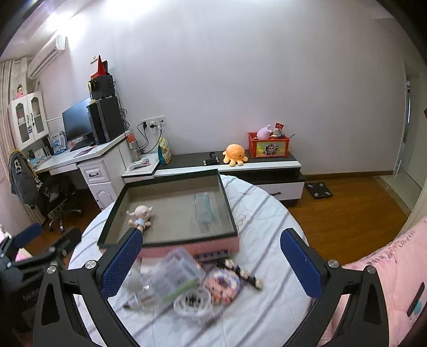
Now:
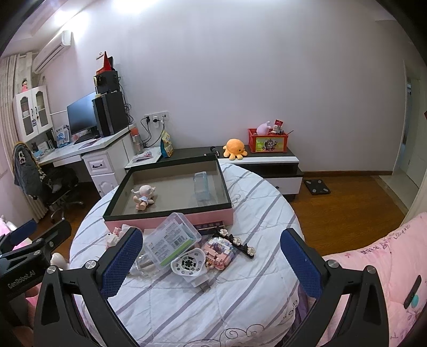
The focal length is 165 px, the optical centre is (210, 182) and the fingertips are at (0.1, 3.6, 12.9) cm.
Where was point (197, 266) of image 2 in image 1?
[201, 303]
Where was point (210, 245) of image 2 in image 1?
[215, 280]
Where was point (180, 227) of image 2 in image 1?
[182, 266]
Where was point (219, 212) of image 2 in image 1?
[223, 241]
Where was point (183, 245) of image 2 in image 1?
[186, 284]
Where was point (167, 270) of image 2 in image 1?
[170, 305]
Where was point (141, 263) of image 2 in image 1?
[141, 297]
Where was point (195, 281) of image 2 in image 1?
[200, 319]
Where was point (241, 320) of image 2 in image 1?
out of view
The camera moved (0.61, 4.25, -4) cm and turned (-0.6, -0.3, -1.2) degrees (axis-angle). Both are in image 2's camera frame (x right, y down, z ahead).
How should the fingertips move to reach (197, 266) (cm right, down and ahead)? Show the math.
In image 1: (201, 303)
Lens distortion: too large to triangulate
Estimated depth ≈ 22.6 cm
Right of the camera ≈ -2.0 cm
Down from the camera ≈ 12.6 cm
From the fingertips = (right, down, depth) - fingertips = (-2.0, 12.6, 22.6) - (0.1, 3.6, 12.9) = (-2.1, 9.0, 9.7) cm
Between the fingers? no
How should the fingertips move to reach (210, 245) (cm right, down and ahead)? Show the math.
In image 1: (215, 280)
Lens distortion: too large to triangulate
Estimated depth ≈ 27.2 cm
Right of the camera ≈ 0.1 cm
Down from the camera ≈ 10.9 cm
From the fingertips = (right, down, depth) - fingertips = (0.1, 10.9, 27.2) - (0.1, 3.6, 12.9) = (0.0, 7.3, 14.3) cm
Between the fingers? no
